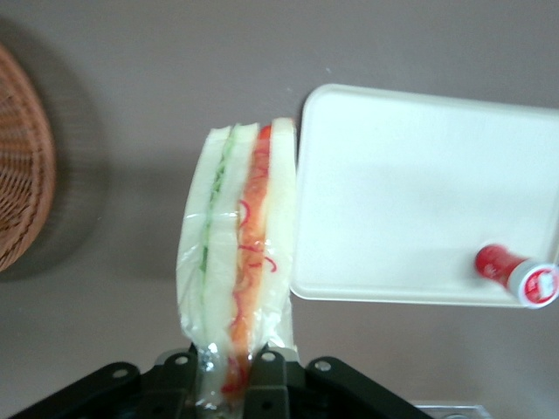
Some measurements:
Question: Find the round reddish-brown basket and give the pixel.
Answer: (23, 193)

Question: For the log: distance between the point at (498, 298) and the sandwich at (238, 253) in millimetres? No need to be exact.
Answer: 491 mm

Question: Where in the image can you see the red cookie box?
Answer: I can't spot any red cookie box.

